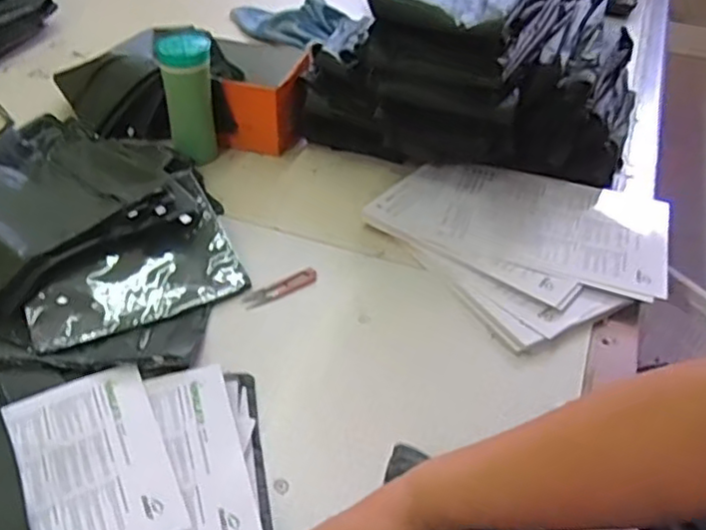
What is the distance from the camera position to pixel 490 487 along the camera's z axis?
39.1 cm

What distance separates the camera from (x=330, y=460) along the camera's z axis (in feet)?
2.06

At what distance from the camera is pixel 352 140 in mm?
1041

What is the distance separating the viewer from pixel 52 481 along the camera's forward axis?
1.816ft

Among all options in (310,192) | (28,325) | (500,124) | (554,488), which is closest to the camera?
(554,488)

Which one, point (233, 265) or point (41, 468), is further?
point (233, 265)

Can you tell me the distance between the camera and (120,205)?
788mm

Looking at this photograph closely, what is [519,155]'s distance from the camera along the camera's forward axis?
0.95 m

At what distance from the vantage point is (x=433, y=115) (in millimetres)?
910

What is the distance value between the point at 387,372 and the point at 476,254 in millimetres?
225

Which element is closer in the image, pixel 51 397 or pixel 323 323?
pixel 51 397

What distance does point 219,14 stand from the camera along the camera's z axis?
1.83 m

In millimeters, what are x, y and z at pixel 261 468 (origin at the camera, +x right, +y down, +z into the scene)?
(-89, 196, 603)

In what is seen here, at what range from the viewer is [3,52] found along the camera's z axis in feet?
4.22

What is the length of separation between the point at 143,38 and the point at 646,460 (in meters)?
1.02

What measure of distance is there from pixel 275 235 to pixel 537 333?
1.212 ft

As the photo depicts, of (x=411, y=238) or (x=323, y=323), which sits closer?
(x=323, y=323)

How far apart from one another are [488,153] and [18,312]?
0.67 meters

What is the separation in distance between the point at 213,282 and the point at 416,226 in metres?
0.29

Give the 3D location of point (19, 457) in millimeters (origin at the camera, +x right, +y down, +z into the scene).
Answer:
(-320, 185, 575)

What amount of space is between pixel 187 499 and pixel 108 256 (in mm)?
349

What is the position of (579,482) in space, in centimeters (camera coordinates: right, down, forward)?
(12.8, 12.6, 38.1)

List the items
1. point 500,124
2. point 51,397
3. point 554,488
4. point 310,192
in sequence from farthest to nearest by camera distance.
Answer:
1. point 310,192
2. point 500,124
3. point 51,397
4. point 554,488
